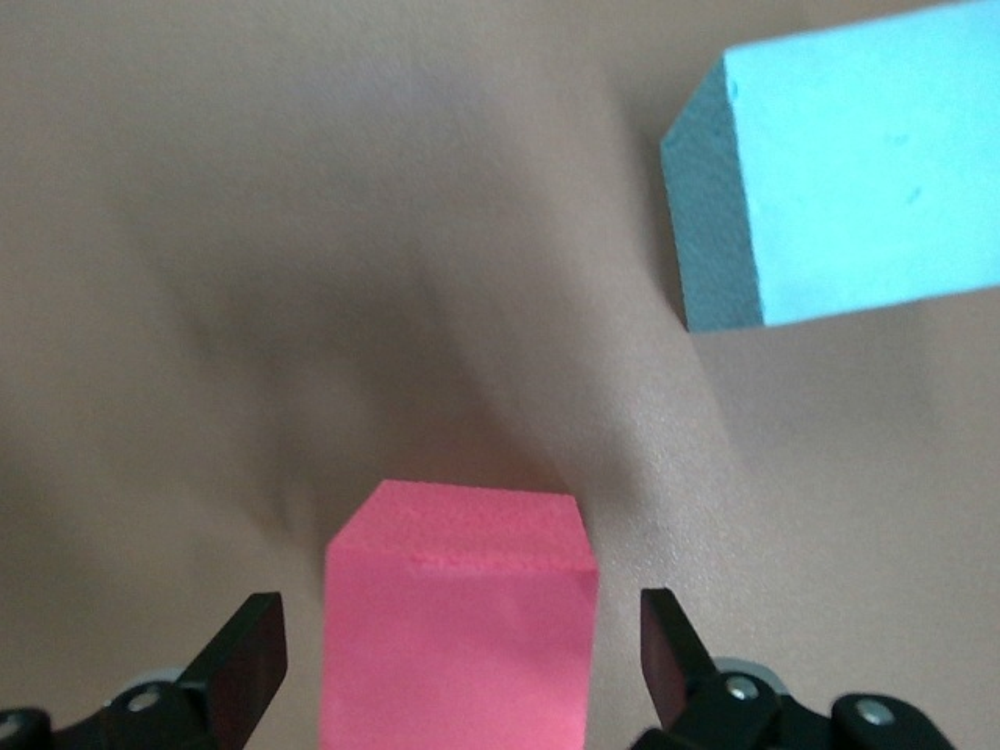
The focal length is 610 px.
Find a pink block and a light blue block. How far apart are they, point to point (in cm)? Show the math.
Pink block: at (463, 586), depth ~ 12.9 cm
Light blue block: at (832, 157), depth ~ 12.5 cm
Difference across the image ~ 11.9 cm
Depth difference = 12.9 - 12.5 = 0.4 cm
Distance = sqrt(difference across the image**2 + depth difference**2) = sqrt(11.9**2 + 0.4**2) = 11.9 cm
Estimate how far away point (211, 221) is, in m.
0.18
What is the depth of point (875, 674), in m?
0.19
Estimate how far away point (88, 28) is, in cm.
18.2
